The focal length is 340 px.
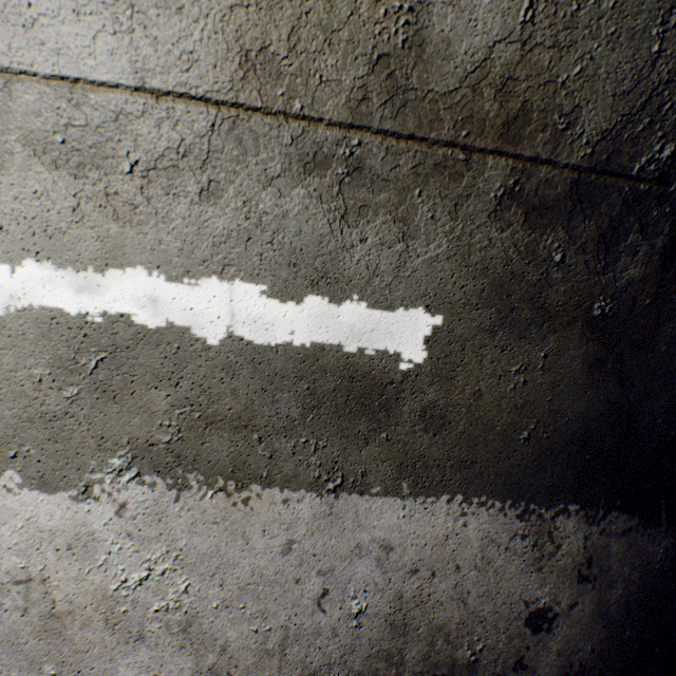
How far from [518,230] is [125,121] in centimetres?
96

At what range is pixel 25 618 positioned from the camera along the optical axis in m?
0.90

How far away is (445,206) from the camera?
2.72 feet

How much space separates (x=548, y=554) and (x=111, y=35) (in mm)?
1695

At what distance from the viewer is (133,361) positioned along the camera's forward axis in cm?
84

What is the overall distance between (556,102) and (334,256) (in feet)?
2.02

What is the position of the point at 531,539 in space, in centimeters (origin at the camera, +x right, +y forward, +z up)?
(56, 98, -59)

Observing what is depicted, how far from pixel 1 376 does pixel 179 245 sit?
56cm

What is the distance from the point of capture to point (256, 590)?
925 millimetres

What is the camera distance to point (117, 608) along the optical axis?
90 centimetres

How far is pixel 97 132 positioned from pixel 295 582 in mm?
1221

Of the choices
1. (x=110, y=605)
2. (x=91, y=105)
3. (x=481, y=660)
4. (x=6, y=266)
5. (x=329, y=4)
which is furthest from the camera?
(x=481, y=660)

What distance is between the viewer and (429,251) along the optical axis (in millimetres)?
851

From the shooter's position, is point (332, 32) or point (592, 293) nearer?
point (332, 32)

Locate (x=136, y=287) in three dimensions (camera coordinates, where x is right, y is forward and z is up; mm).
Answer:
(-488, 820, 122)

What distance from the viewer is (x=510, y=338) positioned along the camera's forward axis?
2.97 ft

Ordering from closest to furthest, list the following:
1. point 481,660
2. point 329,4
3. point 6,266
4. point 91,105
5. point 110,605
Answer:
point 329,4, point 91,105, point 6,266, point 110,605, point 481,660

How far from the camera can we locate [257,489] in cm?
90

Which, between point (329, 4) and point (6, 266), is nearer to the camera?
point (329, 4)

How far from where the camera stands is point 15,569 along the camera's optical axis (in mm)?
888

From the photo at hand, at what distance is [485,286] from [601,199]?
1.16 ft

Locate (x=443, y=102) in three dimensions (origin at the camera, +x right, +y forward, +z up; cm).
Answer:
(24, 77, 53)

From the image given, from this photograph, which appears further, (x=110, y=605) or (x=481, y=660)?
(x=481, y=660)
